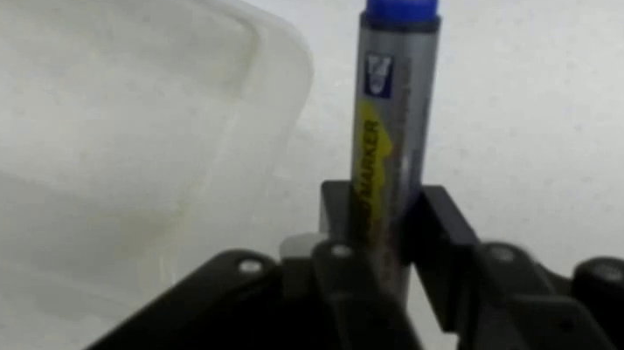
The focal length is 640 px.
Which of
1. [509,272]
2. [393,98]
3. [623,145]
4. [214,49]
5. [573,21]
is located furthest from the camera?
[623,145]

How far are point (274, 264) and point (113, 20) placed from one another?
17.7cm

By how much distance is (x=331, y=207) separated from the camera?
6.07 inches

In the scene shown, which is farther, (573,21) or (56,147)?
(573,21)

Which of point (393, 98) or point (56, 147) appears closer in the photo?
point (393, 98)

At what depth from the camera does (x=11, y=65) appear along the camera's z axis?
0.259 m

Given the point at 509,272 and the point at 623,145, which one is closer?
the point at 509,272

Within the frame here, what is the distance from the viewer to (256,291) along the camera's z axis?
114mm

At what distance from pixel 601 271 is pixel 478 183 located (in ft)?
0.663

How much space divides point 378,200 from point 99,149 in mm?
166

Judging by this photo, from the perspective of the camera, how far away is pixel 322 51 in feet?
0.930

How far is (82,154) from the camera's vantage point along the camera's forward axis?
27.9 cm

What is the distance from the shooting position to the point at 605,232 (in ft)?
1.151

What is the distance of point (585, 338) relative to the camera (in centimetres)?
9.8

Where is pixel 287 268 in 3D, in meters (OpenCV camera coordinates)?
(-0.005, 0.019, 0.130)

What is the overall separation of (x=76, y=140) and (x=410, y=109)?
18.0cm

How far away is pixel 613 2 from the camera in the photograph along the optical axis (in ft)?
0.992

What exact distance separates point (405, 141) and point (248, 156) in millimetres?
153

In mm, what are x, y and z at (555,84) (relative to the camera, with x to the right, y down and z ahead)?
(115, -44, 313)

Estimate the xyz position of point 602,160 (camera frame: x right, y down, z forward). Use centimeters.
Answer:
(14.6, -0.8, 33.4)

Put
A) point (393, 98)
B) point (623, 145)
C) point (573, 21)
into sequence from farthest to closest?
point (623, 145), point (573, 21), point (393, 98)

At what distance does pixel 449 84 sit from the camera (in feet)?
0.989

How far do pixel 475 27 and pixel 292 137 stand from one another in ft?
0.317
